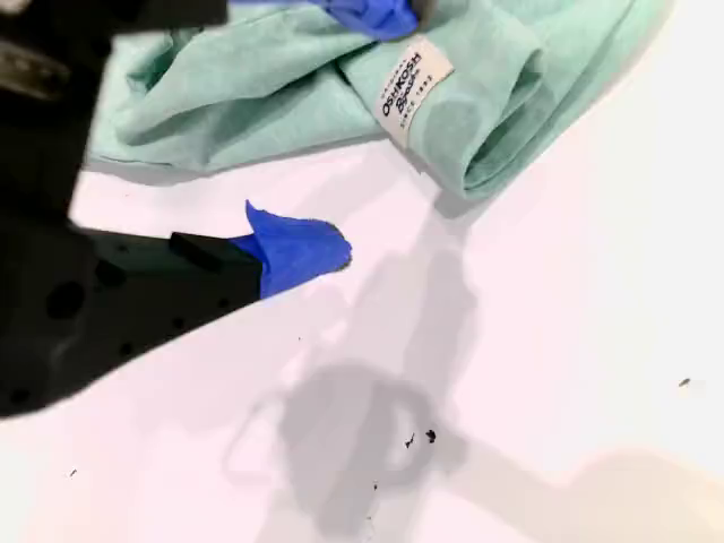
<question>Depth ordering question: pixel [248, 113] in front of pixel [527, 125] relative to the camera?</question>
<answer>No.</answer>
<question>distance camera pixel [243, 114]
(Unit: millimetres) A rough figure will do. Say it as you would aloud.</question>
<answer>One hundred ninety-nine millimetres.</answer>
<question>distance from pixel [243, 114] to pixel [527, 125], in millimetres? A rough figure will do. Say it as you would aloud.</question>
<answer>One hundred twenty-two millimetres.</answer>
